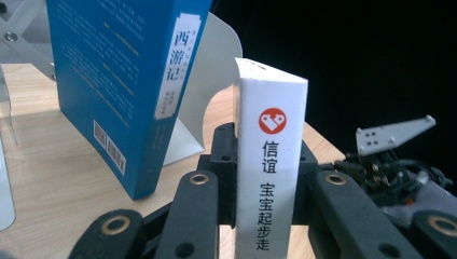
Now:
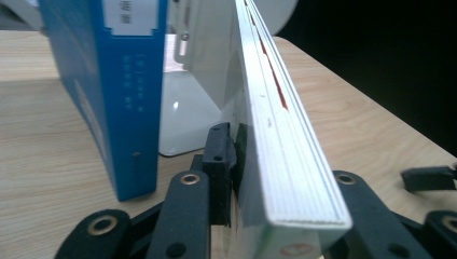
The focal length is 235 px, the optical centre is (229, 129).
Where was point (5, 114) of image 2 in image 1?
[31, 144]
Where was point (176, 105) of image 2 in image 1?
hidden
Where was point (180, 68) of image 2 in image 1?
hidden
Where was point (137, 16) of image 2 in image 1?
[168, 109]
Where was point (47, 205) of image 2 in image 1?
[87, 207]
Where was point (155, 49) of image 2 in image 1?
[172, 120]
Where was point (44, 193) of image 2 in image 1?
[82, 199]
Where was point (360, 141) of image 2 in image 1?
hidden
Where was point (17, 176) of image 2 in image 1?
[60, 189]
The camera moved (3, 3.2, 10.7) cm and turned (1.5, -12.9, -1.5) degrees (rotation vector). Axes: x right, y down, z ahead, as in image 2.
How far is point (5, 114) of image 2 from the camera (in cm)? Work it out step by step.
Match in image 1: (31, 144)
Lens distortion: small
Without the rotation = (31, 144) rotated by (-1.5, 12.9, 1.5) degrees = (108, 144)
Parallax in x = 108 − 5 = 103 px
Pixels from centre = 108 − 229 = -121 px
Depth = (focal length × move right − pixels from centre × move ahead) ÷ parallax = (235 × 3 − (-121) × 10.7) ÷ 103 = (705 − (-1294.7)) ÷ 103 = 1999.7 ÷ 103 = 19.4 cm
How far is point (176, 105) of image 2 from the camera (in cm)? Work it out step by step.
Match in image 1: hidden, so can't triangulate
Estimated depth ≈ 25.6 cm
